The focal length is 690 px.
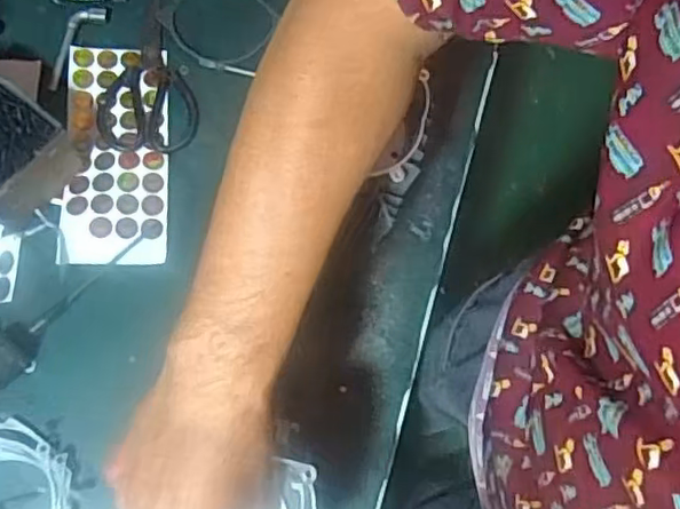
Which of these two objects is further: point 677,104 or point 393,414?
point 393,414

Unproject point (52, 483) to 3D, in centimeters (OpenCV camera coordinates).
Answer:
(-25.1, 19.6, 61.7)

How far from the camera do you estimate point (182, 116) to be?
727 millimetres

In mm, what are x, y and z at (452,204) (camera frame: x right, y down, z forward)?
(121, -57, 754)

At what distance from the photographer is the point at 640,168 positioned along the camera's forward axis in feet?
0.827

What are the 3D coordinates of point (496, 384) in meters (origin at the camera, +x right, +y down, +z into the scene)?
(0.092, 0.075, 0.428)

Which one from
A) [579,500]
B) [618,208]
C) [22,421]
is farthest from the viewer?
[22,421]

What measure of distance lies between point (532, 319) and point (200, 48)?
0.493 m

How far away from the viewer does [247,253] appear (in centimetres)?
35.1

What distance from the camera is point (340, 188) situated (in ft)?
1.132

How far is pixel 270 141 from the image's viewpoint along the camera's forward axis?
0.334m

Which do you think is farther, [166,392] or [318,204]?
[166,392]

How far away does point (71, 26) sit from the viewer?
2.354 ft

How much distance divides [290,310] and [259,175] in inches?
2.86

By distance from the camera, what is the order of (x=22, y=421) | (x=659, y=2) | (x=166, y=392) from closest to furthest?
(x=659, y=2), (x=166, y=392), (x=22, y=421)

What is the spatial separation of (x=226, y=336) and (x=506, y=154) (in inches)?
51.32

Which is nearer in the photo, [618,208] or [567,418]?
[618,208]

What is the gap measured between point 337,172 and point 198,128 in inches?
16.65

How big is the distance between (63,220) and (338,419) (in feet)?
1.091

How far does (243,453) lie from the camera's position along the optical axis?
0.381 m

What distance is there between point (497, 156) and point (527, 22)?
1307mm

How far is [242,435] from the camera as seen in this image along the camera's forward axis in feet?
1.237

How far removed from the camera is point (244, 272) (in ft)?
1.158
